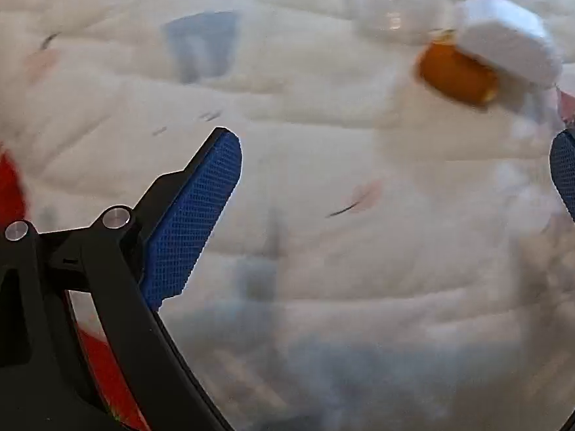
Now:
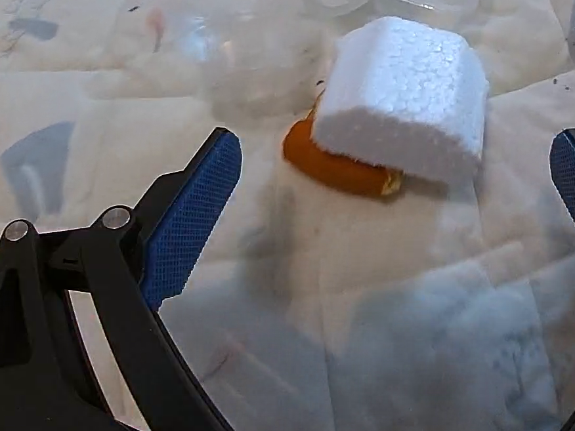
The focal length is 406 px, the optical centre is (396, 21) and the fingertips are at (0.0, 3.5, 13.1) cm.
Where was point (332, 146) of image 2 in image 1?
[472, 49]
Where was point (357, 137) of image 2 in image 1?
[494, 43]
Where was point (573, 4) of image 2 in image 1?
out of view
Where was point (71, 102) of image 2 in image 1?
out of view
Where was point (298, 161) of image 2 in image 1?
[427, 72]
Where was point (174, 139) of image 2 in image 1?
[330, 43]
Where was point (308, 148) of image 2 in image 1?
[442, 59]
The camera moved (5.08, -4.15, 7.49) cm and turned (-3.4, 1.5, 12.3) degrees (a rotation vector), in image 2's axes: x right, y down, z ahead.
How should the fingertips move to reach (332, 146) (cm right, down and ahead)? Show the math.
Match in image 1: (472, 49)
Lens distortion: small
With the camera's turn undone = (472, 49) rotated by (3.4, -1.5, -12.3) degrees = (463, 9)
Shift in y = 9 - 146 = -137 px
Pixels from centre = 9 - 21 = -12 px
Depth = (focal length × move down - pixels from centre × move ahead) / shift = (406 × (-4.15) - (-12) × 7.49) / (-137) = (-1684.9 - (-89.88)) / (-137) = -1595.02 / (-137) = 11.6 cm
Right of the camera = (x - centre x) × depth / focal length = (332 - 396) × 11.6 / 406 = -1.8 cm
Down from the camera = (y - centre y) × depth / focal length = (146 - 21) × 11.6 / 406 = 3.6 cm
From the fingertips = (right, down, depth) - fingertips = (-1.8, 3.6, 11.6) - (0.0, 3.5, 13.1) = (-1.8, 0.1, -1.5) cm
Between the fingers? yes
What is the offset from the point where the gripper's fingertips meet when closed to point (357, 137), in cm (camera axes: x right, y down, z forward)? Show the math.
Match in image 1: (494, 43)
Lens distortion: small
With the camera's turn undone = (494, 43) rotated by (3.4, -1.5, -12.3) degrees = (483, -1)
Shift in y = -1 - 137 = -138 px
Pixels from centre = -1 - 21 = -22 px
Depth = (focal length × move down - pixels from centre × move ahead) / shift = (406 × (-4.15) - (-22) × 7.49) / (-138) = (-1684.9 - (-164.78)) / (-138) = -1520.12 / (-138) = 11.0 cm
Right of the camera ≈ -1.1 cm
Down from the camera ≈ 3.3 cm
From the fingertips = (right, down, depth) - fingertips = (-1.1, 3.3, 11.0) - (0.0, 3.5, 13.1) = (-1.1, -0.2, -2.1) cm
Between the fingers? yes
